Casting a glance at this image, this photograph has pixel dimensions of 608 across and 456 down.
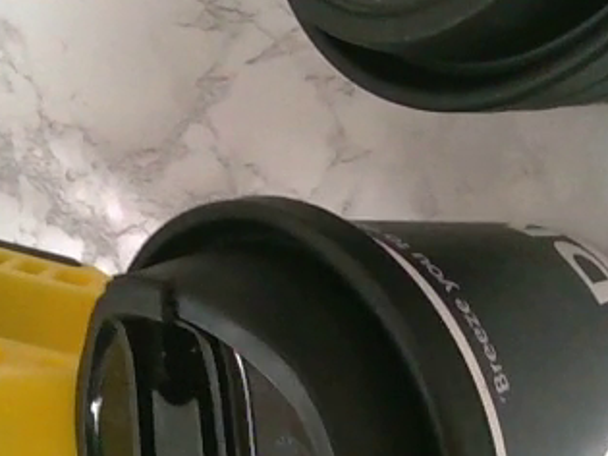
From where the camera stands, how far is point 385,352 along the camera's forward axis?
0.107 meters

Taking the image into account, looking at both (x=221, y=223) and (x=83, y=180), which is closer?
(x=221, y=223)

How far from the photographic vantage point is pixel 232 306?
0.107 metres

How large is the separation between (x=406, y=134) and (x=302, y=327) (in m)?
0.141

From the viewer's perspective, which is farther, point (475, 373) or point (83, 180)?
point (83, 180)

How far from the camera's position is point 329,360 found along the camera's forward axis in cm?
10.2

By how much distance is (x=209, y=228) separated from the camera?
0.432 feet

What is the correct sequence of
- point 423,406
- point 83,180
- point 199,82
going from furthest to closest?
point 83,180 > point 199,82 > point 423,406

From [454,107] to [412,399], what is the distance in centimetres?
4.4

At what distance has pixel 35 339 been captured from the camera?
0.196 m

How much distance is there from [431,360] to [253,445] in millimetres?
30

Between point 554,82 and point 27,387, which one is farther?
point 27,387

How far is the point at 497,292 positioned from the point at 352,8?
5.3 cm

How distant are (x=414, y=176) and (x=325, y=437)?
0.148m

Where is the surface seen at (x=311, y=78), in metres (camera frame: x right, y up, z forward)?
(0.002, 0.050, 0.257)

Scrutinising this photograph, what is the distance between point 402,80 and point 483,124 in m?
0.103

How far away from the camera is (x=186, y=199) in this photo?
30.2cm

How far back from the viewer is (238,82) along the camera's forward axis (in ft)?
0.914

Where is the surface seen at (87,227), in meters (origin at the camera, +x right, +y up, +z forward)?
(-0.100, 0.000, 0.347)

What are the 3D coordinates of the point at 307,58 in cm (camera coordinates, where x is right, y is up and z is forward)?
(0.1, 5.7, 25.7)

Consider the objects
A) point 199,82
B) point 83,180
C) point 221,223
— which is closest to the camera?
point 221,223

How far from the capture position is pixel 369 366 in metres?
0.104

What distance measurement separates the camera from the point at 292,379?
0.098 metres
